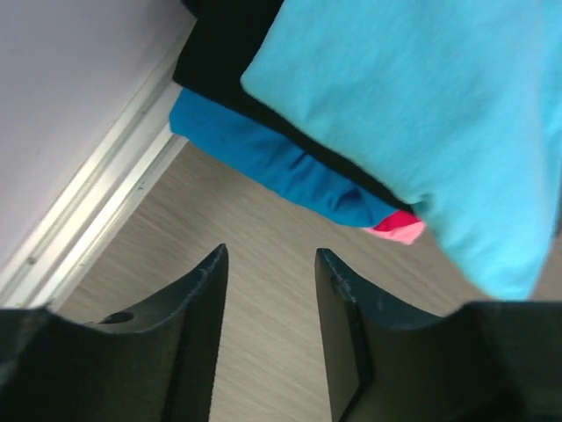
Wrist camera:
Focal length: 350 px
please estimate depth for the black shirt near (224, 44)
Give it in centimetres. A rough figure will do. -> 20 cm
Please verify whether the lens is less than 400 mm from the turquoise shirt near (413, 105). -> yes
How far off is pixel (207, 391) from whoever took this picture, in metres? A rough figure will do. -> 0.10 m
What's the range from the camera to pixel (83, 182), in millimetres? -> 316 mm
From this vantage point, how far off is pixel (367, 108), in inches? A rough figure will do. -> 7 in
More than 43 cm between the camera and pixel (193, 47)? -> no
